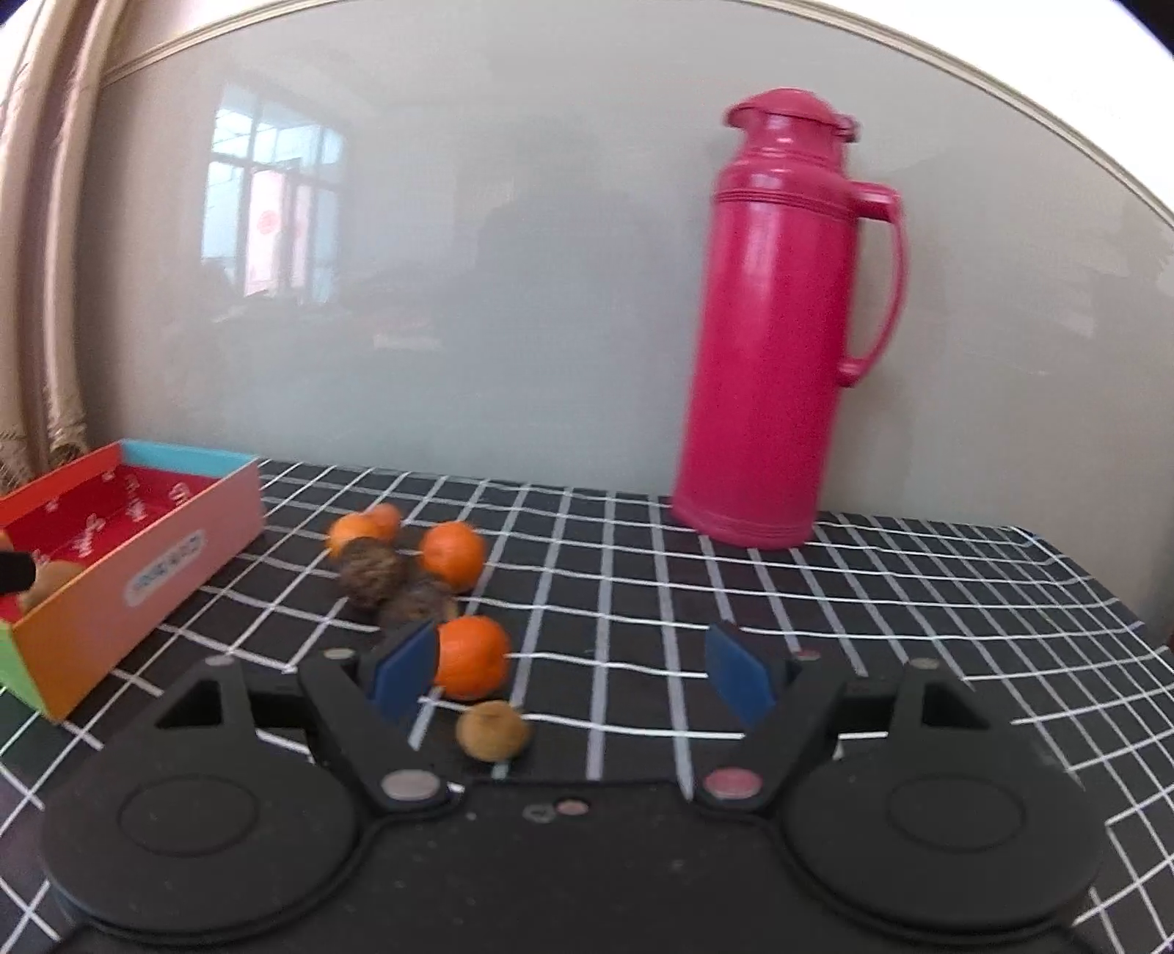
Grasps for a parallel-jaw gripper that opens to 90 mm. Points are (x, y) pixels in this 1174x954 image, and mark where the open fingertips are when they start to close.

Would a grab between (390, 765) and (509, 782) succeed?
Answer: No

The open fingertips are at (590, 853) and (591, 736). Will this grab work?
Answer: No

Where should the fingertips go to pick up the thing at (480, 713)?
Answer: [[437, 739], [553, 747]]

